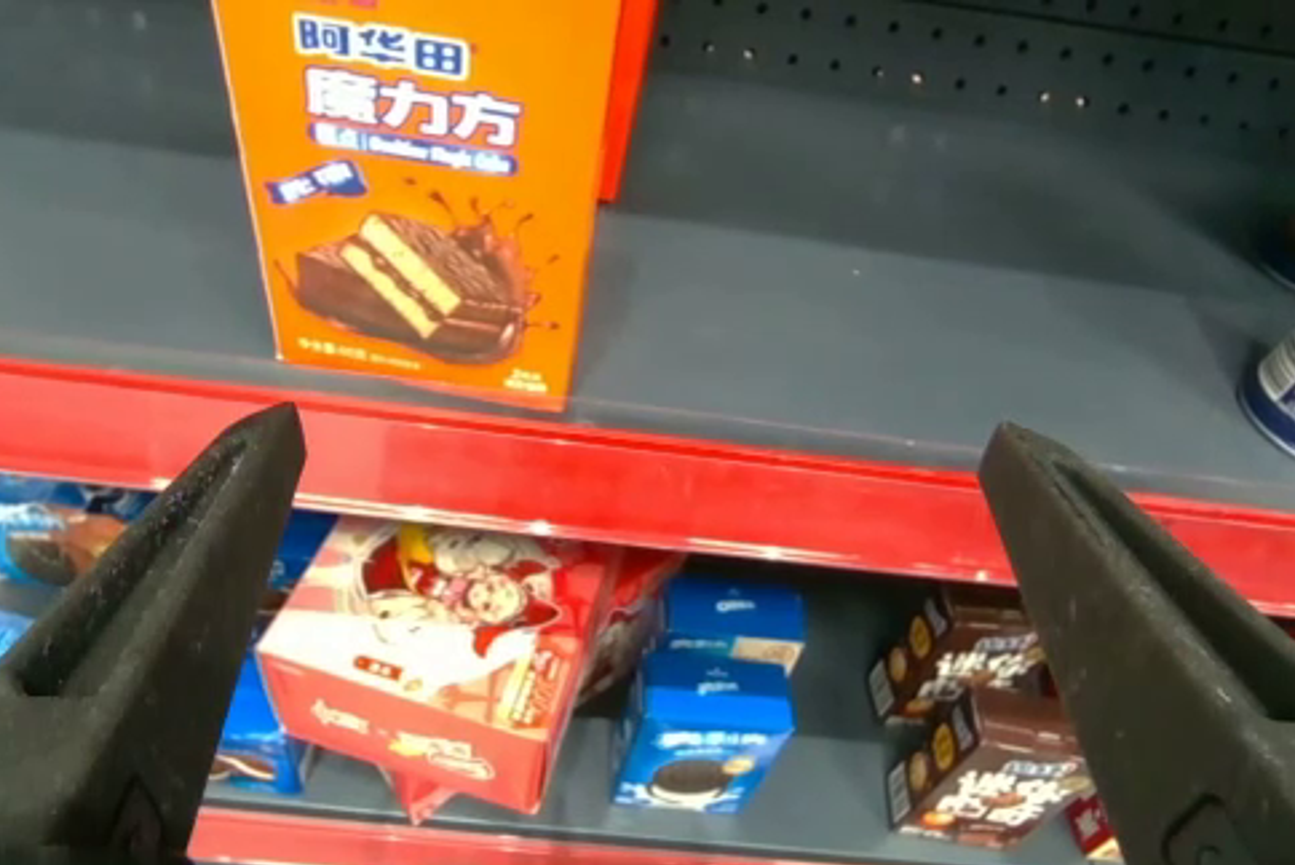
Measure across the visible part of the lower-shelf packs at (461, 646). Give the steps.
True size ~ 15.7 cm
Opposite edges: (310, 565), (572, 706)
Size in the image = sqrt((572 - 310)**2 + (706 - 565)**2) = 298 px
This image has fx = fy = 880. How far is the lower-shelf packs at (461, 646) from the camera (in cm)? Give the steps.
Depth = focal length * true size / size in the image = 880 * 15.7 / 298 = 46.4 cm
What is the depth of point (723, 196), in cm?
40.0
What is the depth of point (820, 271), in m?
0.369
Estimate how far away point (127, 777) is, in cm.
7.7
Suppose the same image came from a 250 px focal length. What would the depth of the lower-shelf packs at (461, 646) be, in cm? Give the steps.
Depth = focal length * true size / size in the image = 250 * 15.7 / 298 = 13.2 cm
